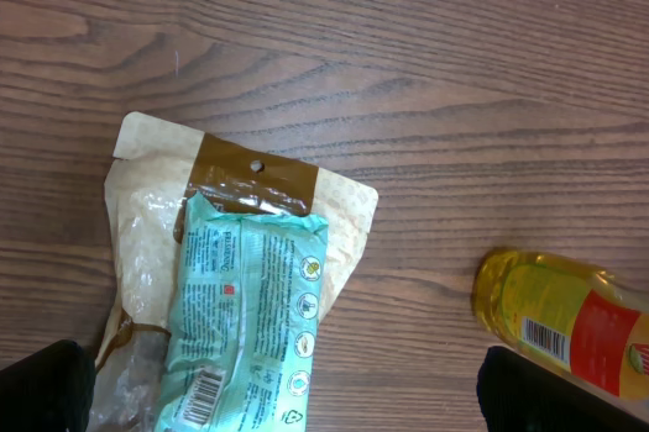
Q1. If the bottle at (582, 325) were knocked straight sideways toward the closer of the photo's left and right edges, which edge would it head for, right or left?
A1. Right

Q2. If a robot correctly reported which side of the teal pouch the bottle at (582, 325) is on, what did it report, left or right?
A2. Right

